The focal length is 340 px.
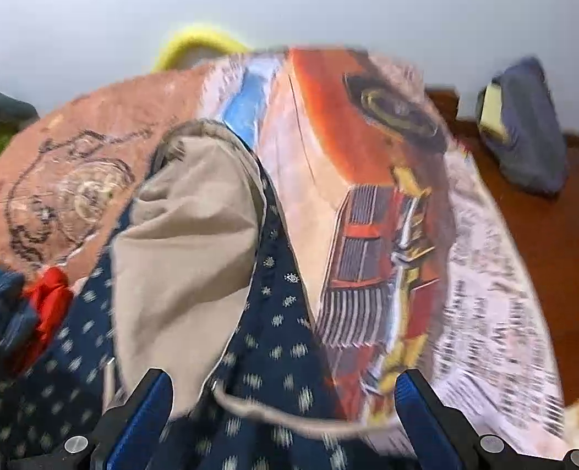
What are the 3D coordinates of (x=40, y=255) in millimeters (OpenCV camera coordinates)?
(-366, 15, 403)

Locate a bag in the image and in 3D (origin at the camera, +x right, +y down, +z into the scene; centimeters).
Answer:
[523, 128], at (78.9, -39.9, 91.9)

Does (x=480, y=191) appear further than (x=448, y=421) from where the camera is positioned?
Yes

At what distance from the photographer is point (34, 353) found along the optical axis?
263 millimetres

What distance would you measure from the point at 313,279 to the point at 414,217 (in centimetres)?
12.0

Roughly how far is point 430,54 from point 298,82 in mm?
923

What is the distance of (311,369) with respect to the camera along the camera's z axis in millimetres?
192

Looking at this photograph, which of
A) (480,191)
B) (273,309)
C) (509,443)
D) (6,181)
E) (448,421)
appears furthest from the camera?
(6,181)

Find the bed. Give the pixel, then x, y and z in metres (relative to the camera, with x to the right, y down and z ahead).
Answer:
[402, 189], at (0.118, -0.050, 0.341)

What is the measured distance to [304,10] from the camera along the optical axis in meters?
0.967

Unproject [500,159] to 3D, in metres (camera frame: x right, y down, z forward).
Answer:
(0.749, -0.301, 1.034)

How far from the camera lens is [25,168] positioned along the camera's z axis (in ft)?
1.338

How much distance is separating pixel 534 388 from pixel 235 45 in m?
1.236

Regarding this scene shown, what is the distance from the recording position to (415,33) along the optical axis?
984mm

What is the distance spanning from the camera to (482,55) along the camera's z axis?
98.9 cm

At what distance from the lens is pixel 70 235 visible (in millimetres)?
409

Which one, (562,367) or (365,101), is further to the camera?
(562,367)

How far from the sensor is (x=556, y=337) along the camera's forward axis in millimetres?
664

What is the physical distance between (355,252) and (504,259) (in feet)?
0.486
